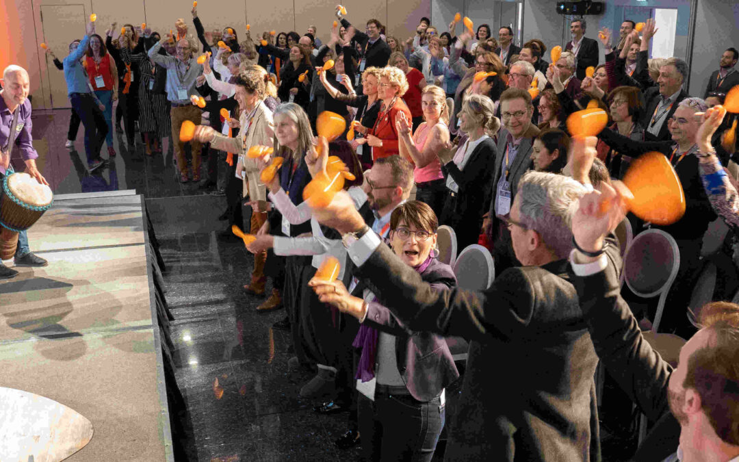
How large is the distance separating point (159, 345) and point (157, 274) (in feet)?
6.04

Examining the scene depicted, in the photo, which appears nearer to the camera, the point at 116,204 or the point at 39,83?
the point at 116,204

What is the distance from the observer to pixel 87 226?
202 inches

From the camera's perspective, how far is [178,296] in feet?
16.8

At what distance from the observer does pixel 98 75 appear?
9.52m

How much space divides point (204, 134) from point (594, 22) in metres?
9.92

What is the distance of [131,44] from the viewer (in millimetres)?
10984

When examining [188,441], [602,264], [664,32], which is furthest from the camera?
[664,32]

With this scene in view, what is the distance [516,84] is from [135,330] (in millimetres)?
3328

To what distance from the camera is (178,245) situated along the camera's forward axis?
6.37 meters

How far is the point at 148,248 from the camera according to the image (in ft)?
15.1

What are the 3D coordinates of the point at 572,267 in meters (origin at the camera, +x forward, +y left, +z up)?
(1.40, -0.43, -0.08)

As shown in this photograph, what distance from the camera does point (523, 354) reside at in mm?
1491

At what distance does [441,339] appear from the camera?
88.6 inches

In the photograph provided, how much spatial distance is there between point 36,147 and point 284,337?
8486 mm

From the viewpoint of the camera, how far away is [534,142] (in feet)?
11.1

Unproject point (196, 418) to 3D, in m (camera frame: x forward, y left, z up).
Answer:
(3.46, 0.90, -0.97)

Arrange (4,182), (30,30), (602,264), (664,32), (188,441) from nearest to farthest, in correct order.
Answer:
(602,264)
(188,441)
(4,182)
(664,32)
(30,30)

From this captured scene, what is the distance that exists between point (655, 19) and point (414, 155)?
25.8ft

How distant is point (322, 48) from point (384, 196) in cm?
677

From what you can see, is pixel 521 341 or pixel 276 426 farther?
pixel 276 426

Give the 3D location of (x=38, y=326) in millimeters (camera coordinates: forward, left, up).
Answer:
(3471, 1726, -496)

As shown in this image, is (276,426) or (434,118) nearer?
(276,426)
